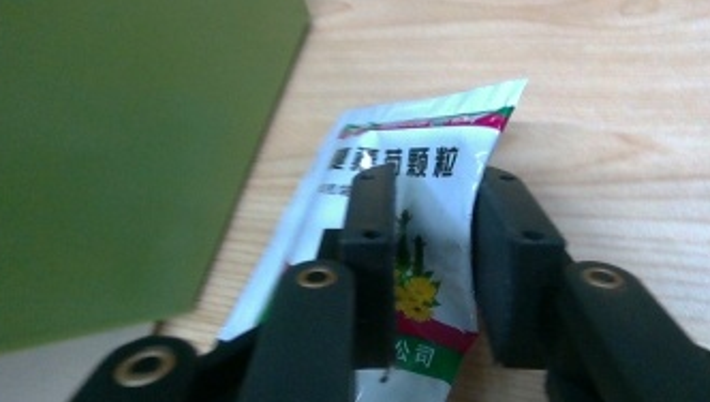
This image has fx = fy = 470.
the spot at pixel (411,197) vs the spot at pixel (279,86), which is further away
the spot at pixel (279,86)
depth of the small printed packet at (420,157)
No need to be exact. Say it as you would aloud.
one hundred three millimetres
How far would I have to move to get from the spot at pixel (95,191) to the small printed packet at (420,157) in a straight line? No need to be exact. Say it as you would aloud.
sixty-nine millimetres
In terms of depth, which comes first from the camera: the spot at pixel (182,364) or the spot at pixel (146,58)?
the spot at pixel (182,364)
Now find how far the spot at pixel (309,165) is from the spot at pixel (411,197). No need to be exact. Say it as you would aloud.
fifty-seven millimetres
depth of the spot at pixel (95,191)
No need to be exact. Say it as you would aloud.
ninety-nine millimetres
The spot at pixel (629,9) is how far from the camera? No need to be exact. Say it as you would aloud.
one hundred forty-six millimetres
Would you say the spot at pixel (309,165) lies more than 300 millimetres from where the camera is? (yes/no)
no
